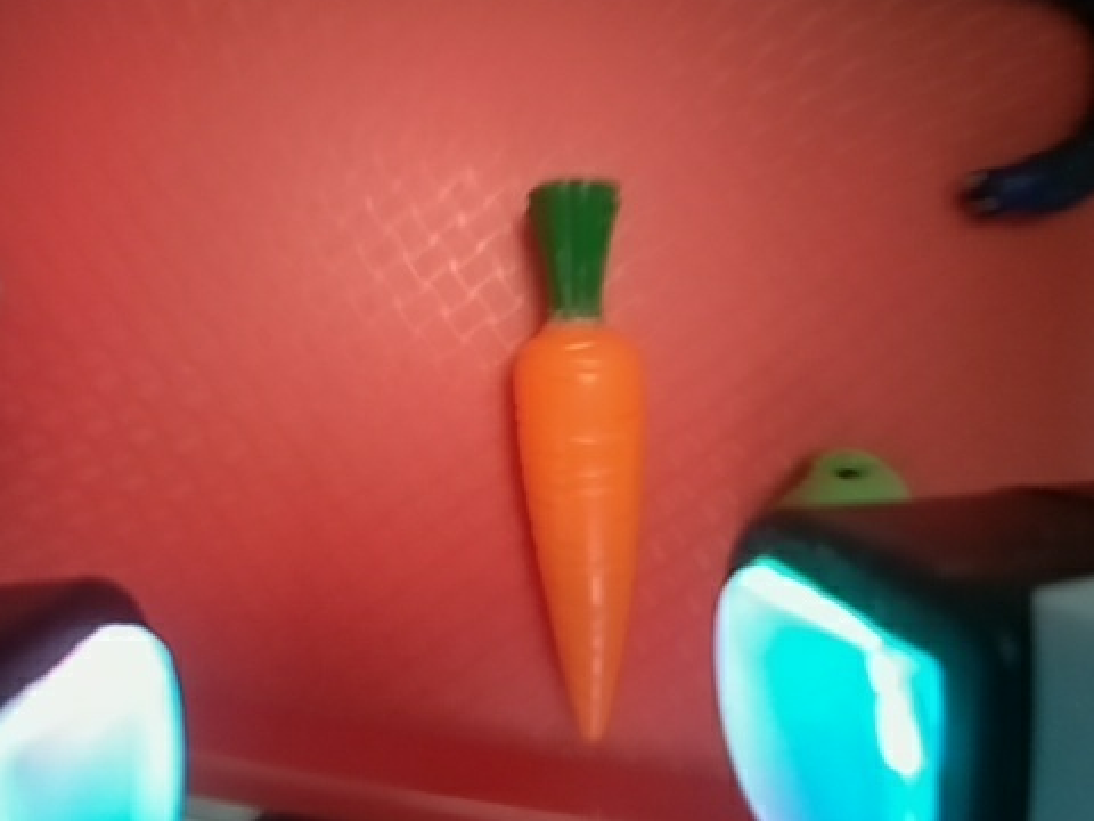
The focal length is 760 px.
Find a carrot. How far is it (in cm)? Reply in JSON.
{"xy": [580, 372], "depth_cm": 17.3}
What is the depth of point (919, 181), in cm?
19.5
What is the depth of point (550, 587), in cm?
17.7
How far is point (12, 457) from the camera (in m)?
0.183
